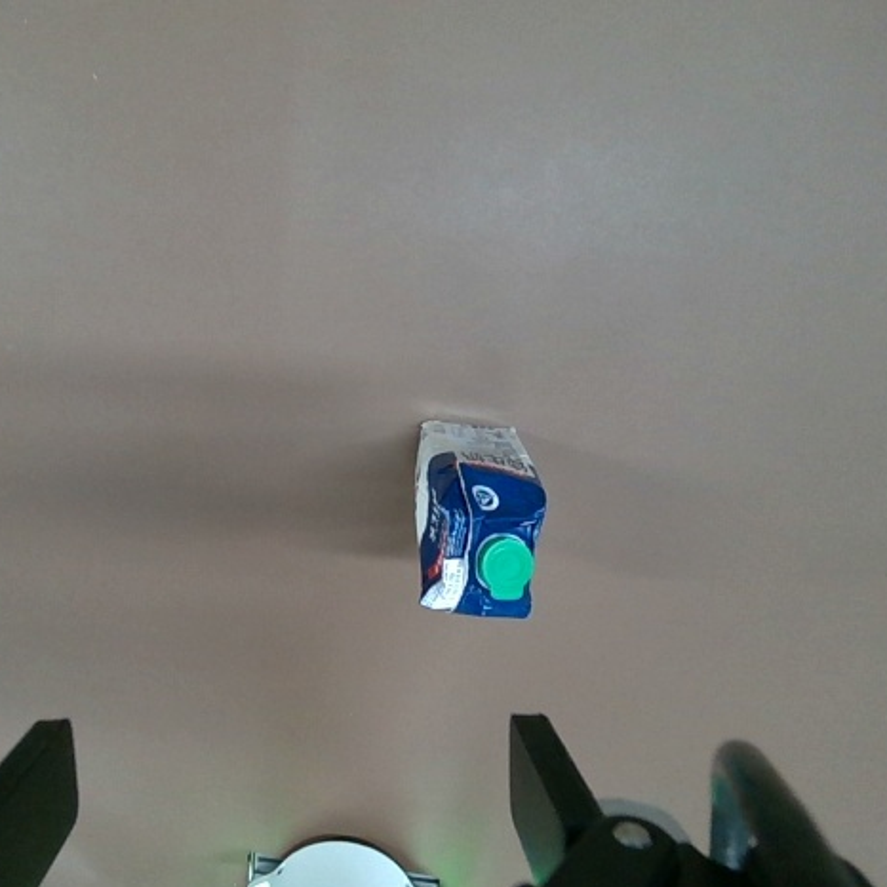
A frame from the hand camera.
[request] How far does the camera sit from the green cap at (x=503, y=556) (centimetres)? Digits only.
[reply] 41.7
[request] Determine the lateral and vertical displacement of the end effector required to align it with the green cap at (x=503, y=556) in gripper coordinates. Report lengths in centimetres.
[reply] right 10.5; down 2.4
